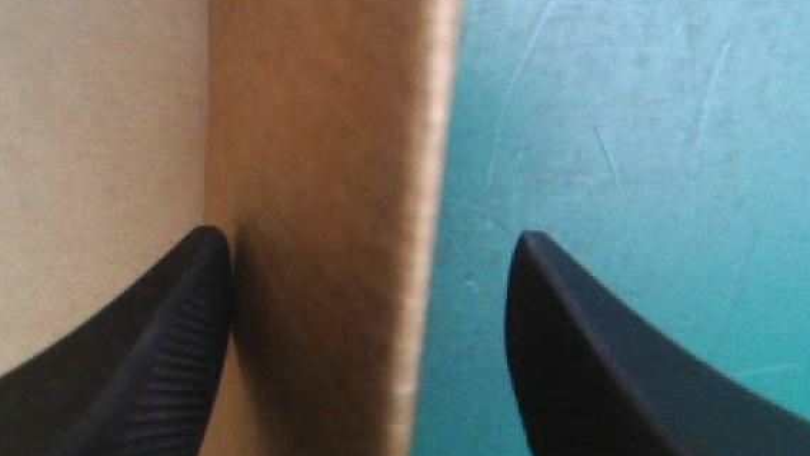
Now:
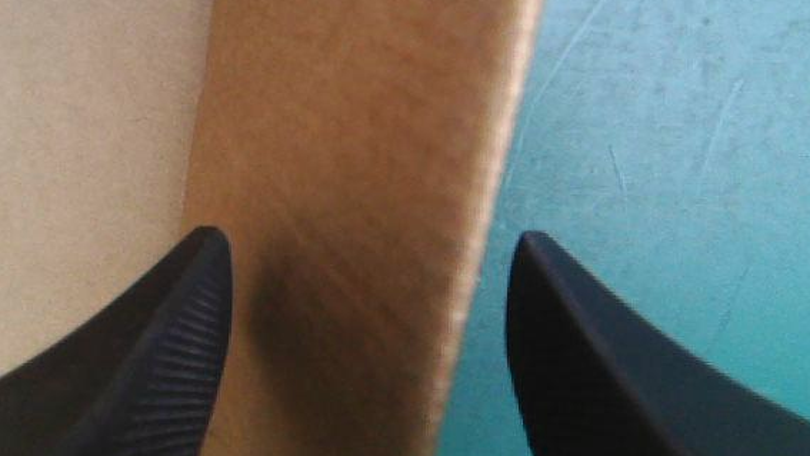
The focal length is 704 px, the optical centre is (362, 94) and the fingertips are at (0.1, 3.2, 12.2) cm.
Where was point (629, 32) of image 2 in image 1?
[603, 1]
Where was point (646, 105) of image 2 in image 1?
[629, 78]
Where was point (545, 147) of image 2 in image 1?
[525, 136]
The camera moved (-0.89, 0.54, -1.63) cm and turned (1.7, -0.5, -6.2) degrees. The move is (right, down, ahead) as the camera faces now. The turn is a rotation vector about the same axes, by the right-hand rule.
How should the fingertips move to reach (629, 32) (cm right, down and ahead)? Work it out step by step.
Match in image 1: (603, 1)
Lens distortion: small
With the camera's turn undone = (603, 1) rotated by (-1.7, 0.5, 6.2) degrees = (617, 49)
Shift in y = 49 - 32 = 17 px
Pixels from centre = 49 - 94 = -45 px
Depth = (focal length * move down - pixels from centre * move ahead) / shift = (704 * 0.54 - (-45) * (-1.63)) / 17 = (380.16 - 73.35) / 17 = 306.81 / 17 = 18.0 cm
Right of the camera = (x - centre x) * depth / focal length = (629 - 362) * 18.0 / 704 = 6.8 cm
Down from the camera = (y - centre y) * depth / focal length = (32 - 94) * 18.0 / 704 = -1.6 cm
From the fingertips = (right, down, depth) - fingertips = (6.8, -1.6, 18.0) - (0.1, 3.2, 12.2) = (6.7, -4.8, 5.8) cm
Is that point where the fingertips would close? no
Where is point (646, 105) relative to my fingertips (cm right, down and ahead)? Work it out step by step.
Match in image 1: (629, 78)
Lens distortion: small
With the camera's turn undone = (629, 78) rotated by (-1.7, 0.5, 6.2) degrees = (635, 128)
Shift in y = 128 - 105 = 23 px
Pixels from centre = 128 - 94 = 34 px
Depth = (focal length * move down - pixels from centre * move ahead) / shift = (704 * 0.54 - 34 * (-1.63)) / 23 = (380.16 - (-55.42)) / 23 = 435.58 / 23 = 18.9 cm
Right of the camera = (x - centre x) * depth / focal length = (646 - 362) * 18.9 / 704 = 7.6 cm
Down from the camera = (y - centre y) * depth / focal length = (105 - 94) * 18.9 / 704 = 0.3 cm
From the fingertips = (right, down, depth) - fingertips = (7.6, 0.3, 18.9) - (0.1, 3.2, 12.2) = (7.5, -2.9, 6.7) cm
Is that point where the fingertips would close? no
